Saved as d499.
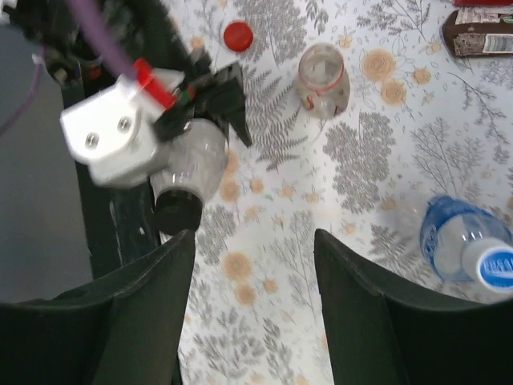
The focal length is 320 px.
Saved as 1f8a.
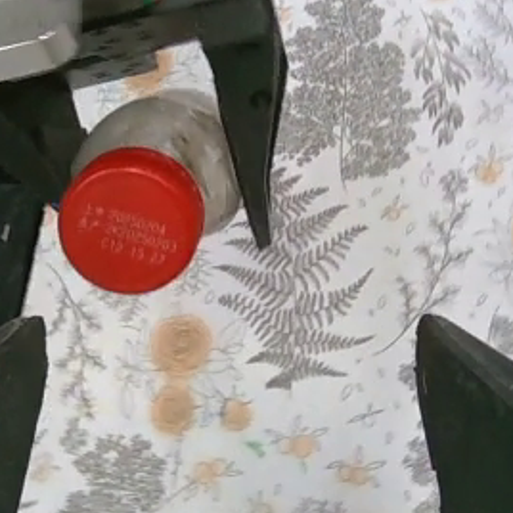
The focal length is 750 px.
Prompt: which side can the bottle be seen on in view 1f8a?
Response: left

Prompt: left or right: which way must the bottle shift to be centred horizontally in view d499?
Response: left

